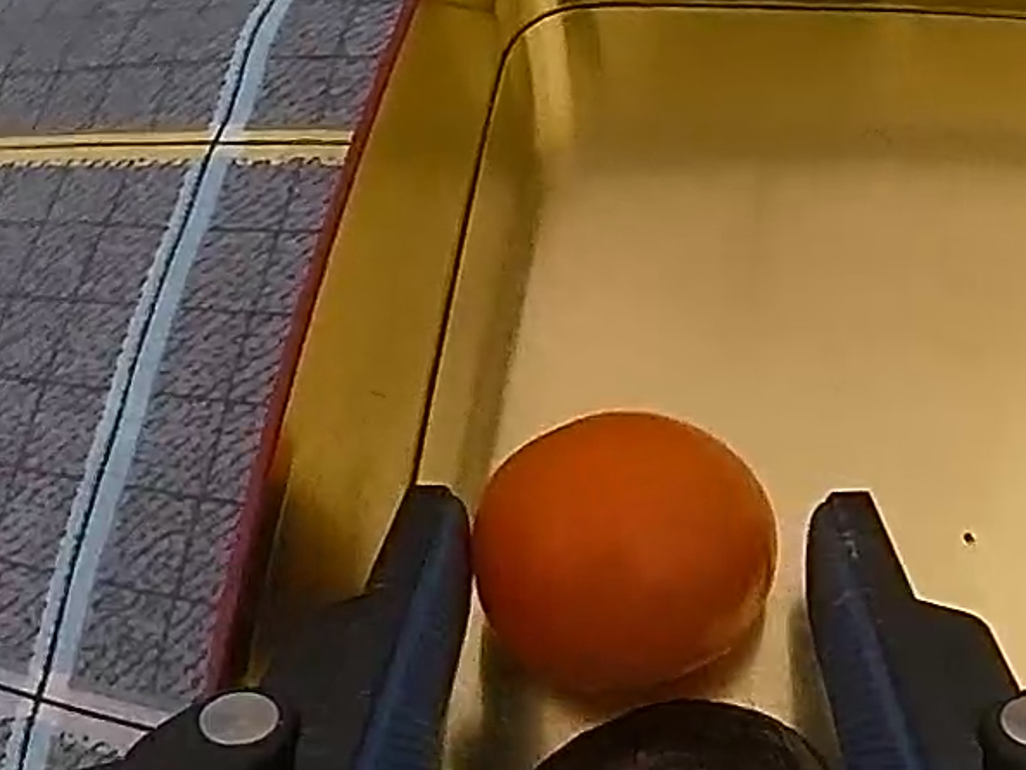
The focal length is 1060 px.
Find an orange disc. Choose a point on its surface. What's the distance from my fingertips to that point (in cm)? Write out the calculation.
Where the fingertips would meet: pixel (628, 516), depth ~ 13.1 cm
Orange disc: pixel (622, 541), depth ~ 10.7 cm
Ahead = object depth - fingertip depth = 10.7 - 13.1 = -2.4 cm
Right of the fingertips ~ -0.1 cm
Down from the fingertips ~ -0.3 cm
Distance = sqrt(ahead**2 + right**2 + down**2) = sqrt((-2.4)**2 + (-0.1)**2 + (-0.3)**2) = 2.4 cm
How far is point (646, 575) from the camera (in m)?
0.107
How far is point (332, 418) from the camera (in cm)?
11.6
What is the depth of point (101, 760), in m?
0.130
